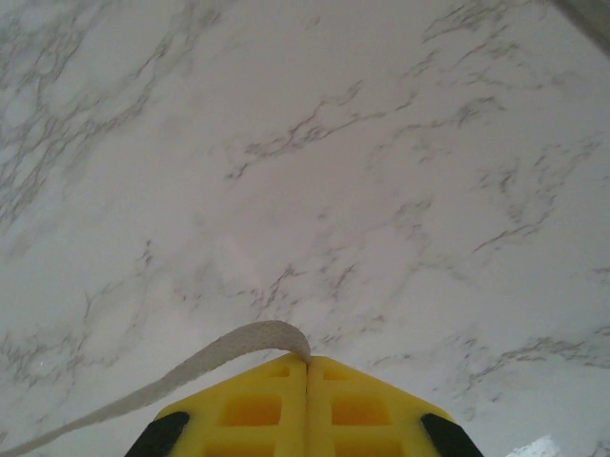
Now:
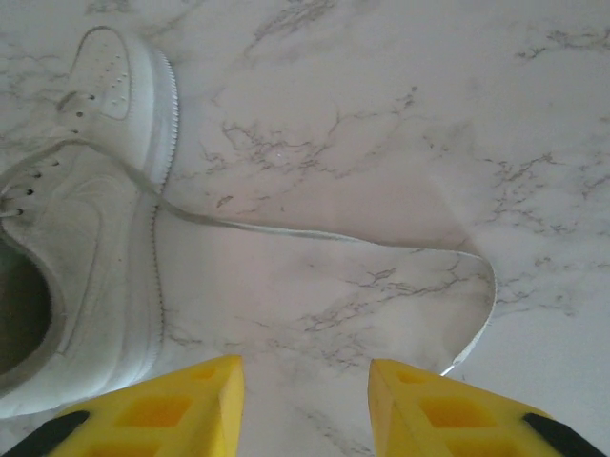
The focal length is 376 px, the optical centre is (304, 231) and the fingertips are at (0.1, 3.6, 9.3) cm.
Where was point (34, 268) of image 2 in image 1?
out of view
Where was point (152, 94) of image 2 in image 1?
out of view
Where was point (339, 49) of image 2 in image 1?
[65, 224]
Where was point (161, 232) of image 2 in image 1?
out of view
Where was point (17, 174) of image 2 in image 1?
out of view
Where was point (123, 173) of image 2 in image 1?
out of view
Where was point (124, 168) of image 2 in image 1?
out of view
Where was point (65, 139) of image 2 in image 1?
out of view
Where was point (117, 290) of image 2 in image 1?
out of view
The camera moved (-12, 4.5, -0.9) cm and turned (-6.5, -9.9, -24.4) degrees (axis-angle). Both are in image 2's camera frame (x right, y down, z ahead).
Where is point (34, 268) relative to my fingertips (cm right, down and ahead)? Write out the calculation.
In image 1: out of view, so can't triangulate
Estimated depth ≈ 24.7 cm
Right of the camera ≈ -17.9 cm
Down from the camera ≈ 2.4 cm
Offset = (right, down, depth) - fingertips = (-17.9, 2.4, 24.7) - (0.1, 3.6, 9.3) = (-18.0, -1.2, 15.4) cm
Between the fingers? no
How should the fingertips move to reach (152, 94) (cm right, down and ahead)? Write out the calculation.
In image 1: out of view, so can't triangulate
Estimated depth ≈ 28.4 cm
Right of the camera = (x - centre x) * depth / focal length = (152 - 304) * 28.4 / 376 = -11.5 cm
Down from the camera = (y - centre y) * depth / focal length = (94 - 231) * 28.4 / 376 = -10.3 cm
Offset = (right, down, depth) - fingertips = (-11.5, -10.3, 28.4) - (0.1, 3.6, 9.3) = (-11.6, -13.9, 19.1) cm
Between the fingers? no
